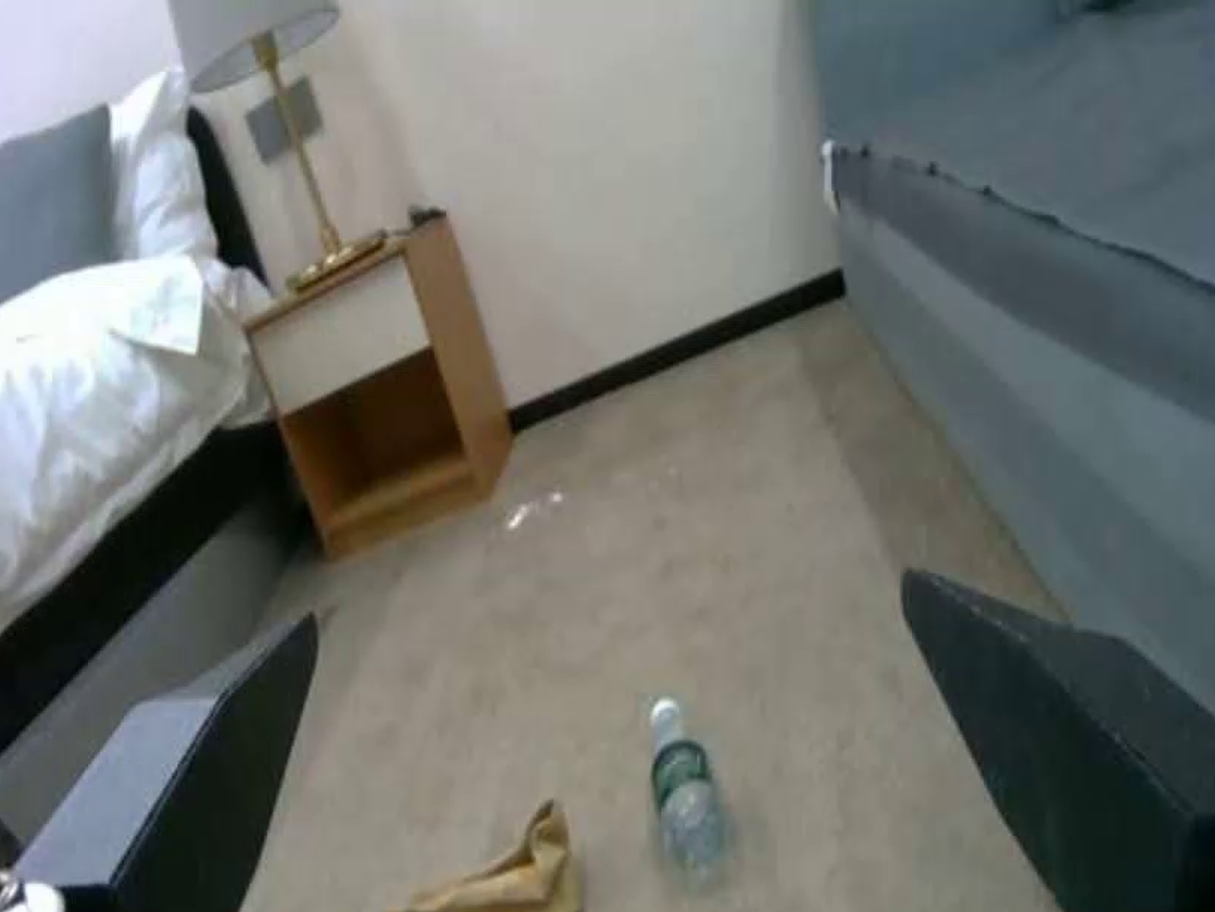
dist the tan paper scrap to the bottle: 195mm.
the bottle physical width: 58mm.
